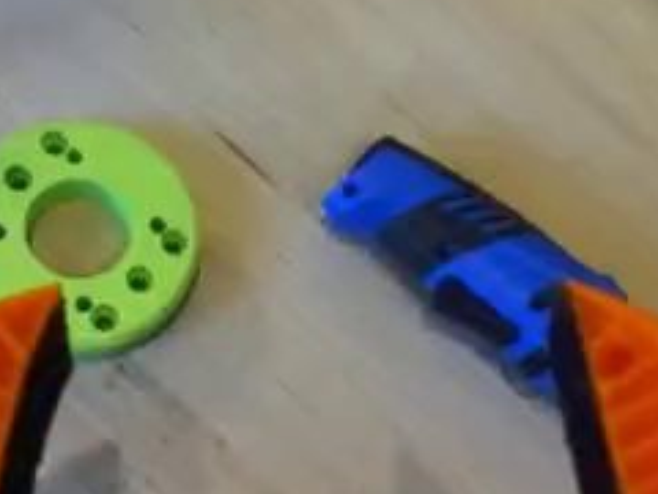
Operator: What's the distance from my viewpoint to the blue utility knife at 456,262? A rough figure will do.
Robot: 38 centimeters
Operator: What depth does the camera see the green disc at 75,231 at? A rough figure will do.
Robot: 37 centimeters
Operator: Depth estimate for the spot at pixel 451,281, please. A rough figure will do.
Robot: 38 centimeters
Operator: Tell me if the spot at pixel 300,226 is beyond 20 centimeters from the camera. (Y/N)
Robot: Y
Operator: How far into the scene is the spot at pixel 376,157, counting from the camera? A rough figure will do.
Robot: 38 centimeters
